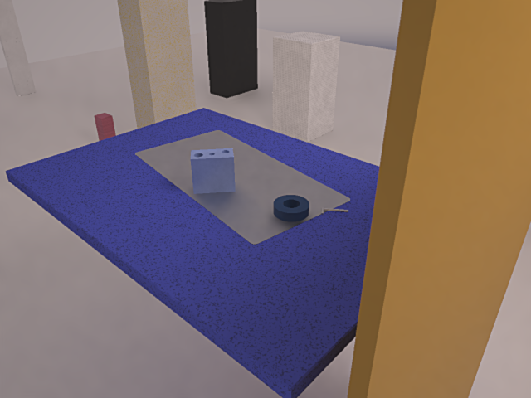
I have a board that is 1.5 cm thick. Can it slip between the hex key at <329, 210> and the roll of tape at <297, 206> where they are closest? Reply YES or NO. YES
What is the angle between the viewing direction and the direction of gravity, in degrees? 60
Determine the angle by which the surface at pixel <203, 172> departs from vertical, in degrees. 0
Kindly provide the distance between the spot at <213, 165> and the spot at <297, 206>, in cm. 18.7
